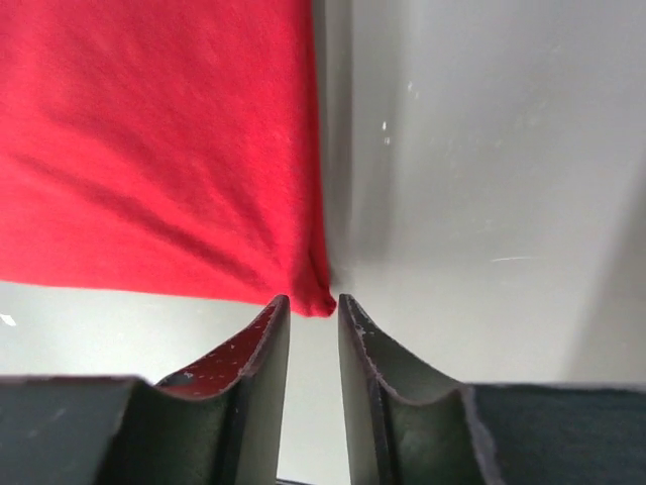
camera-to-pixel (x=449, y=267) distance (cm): 16.2
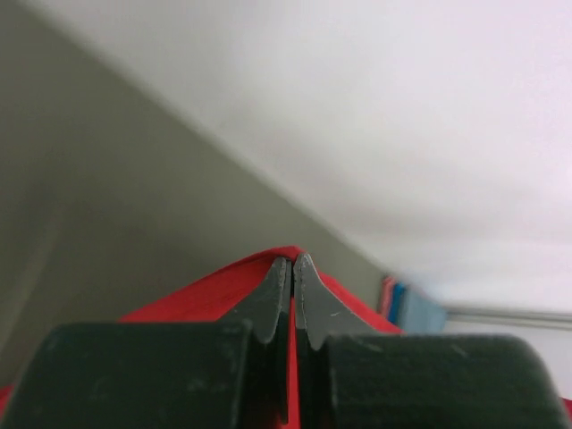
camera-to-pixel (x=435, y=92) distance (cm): 36.4
